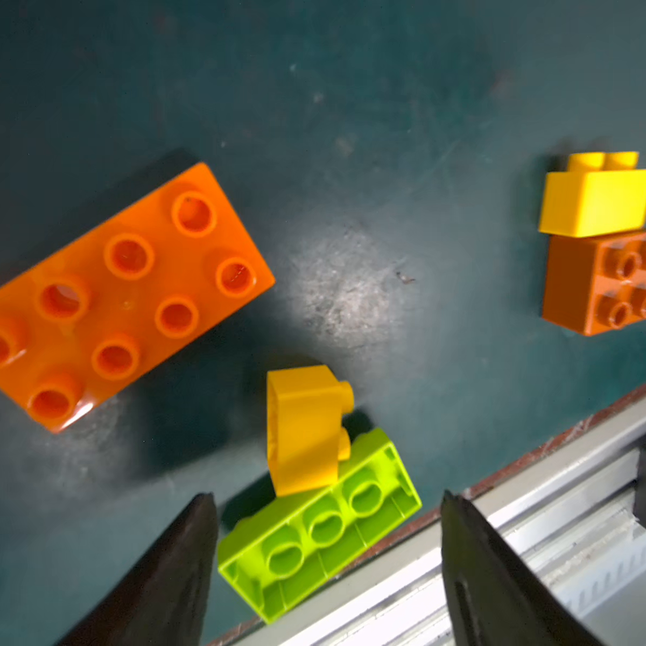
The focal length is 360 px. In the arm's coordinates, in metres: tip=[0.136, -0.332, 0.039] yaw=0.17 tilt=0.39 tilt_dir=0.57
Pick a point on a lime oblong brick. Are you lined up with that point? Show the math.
Lime oblong brick: at (320, 526)
Spot straight below the gripper: (318, 485)
Error right in the picture ≈ 0.002 m
Error up in the picture ≈ -0.020 m
Picture right, in the arm's axes = (cos(yaw), sin(yaw)) = (cos(0.17), sin(0.17)) = (0.986, 0.169)
Picture up, in the arm's axes = (-sin(yaw), cos(yaw)) = (-0.169, 0.986)
Move = error right × picture right + error up × picture up = 0.002 × (0.986, 0.169) + (-0.020) × (-0.169, 0.986) = (0.005, -0.019) m
New position = tip + move = (0.136, -0.332) + (0.005, -0.019) = (0.141, -0.351) m
Distance to move = √(0.005² + (-0.019)²) = 0.01965 m
Lined up (within 0.02 m)? 0.01965 < 0.02, so yes
